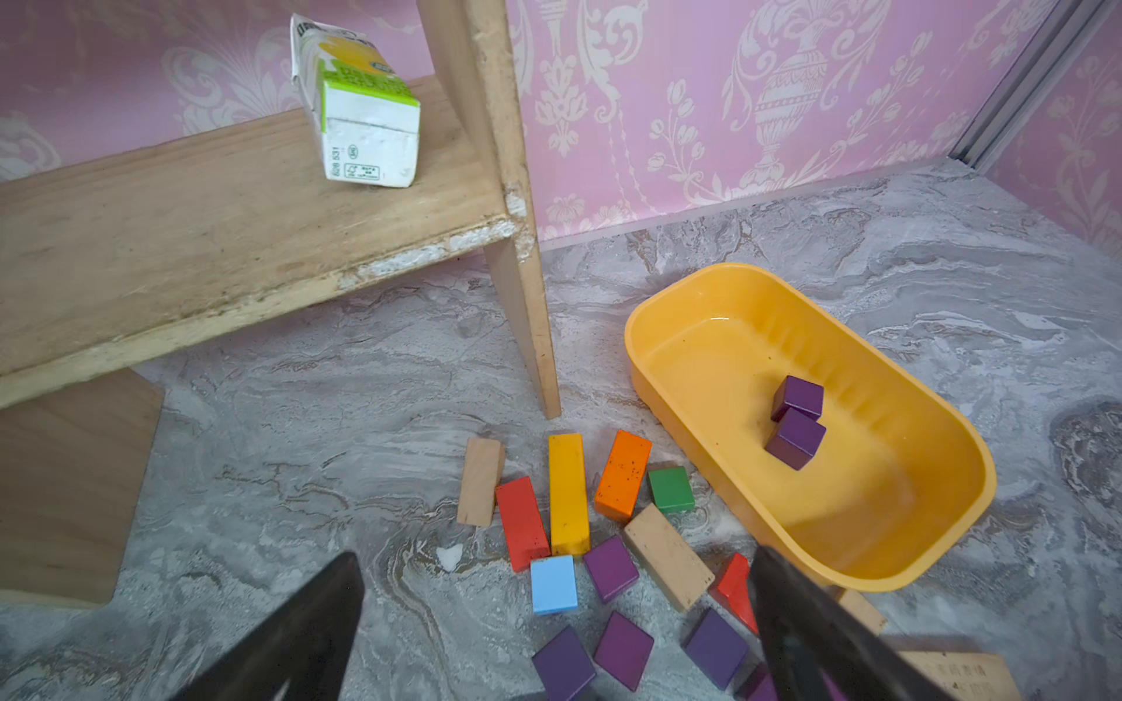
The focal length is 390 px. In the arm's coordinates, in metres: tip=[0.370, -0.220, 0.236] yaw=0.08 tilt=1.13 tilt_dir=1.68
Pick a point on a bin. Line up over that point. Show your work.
Bin: at (899, 547)
Where the gripper would land: (574, 632)
Gap right in the image: about 0.215 m
Gap up in the image: about 0.041 m
Image right, in the arm's axes = (cos(yaw), sin(yaw)) = (cos(0.08), sin(0.08)) = (0.997, 0.080)
Image up, in the arm's axes = (-sin(yaw), cos(yaw)) = (-0.080, 0.997)
Move = gap right * image right + gap up * image up = 0.215 * (0.997, 0.080) + 0.041 * (-0.080, 0.997) = (0.211, 0.058) m
Target = tip + move = (0.370, -0.220) + (0.211, 0.058) = (0.581, -0.162) m
Length of the move = sqrt(0.211^2 + 0.058^2) = 0.219 m
Lined up to begin with (within 0.02 m)? 0.219 >= 0.02, so no
